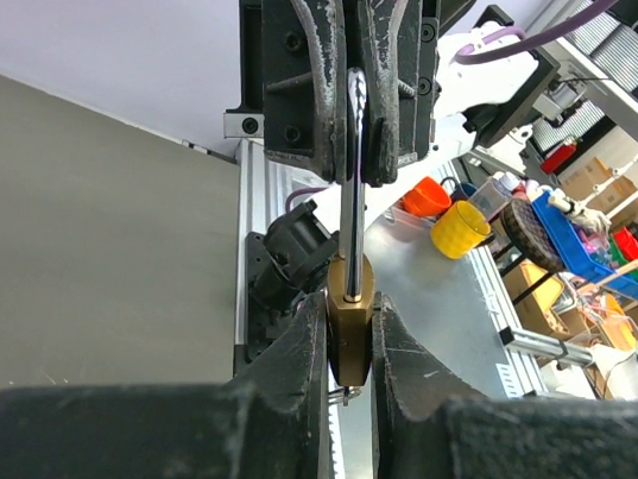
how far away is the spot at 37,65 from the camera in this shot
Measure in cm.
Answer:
It's 64.7 cm away.
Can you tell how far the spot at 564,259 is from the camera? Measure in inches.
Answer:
Looks like 62.7 in.
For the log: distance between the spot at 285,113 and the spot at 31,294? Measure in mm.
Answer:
They're about 412 mm apart.
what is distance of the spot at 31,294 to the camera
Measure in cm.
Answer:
It's 46.2 cm away.
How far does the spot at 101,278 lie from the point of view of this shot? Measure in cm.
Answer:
Estimated at 51.0 cm.
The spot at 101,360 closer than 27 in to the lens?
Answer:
Yes
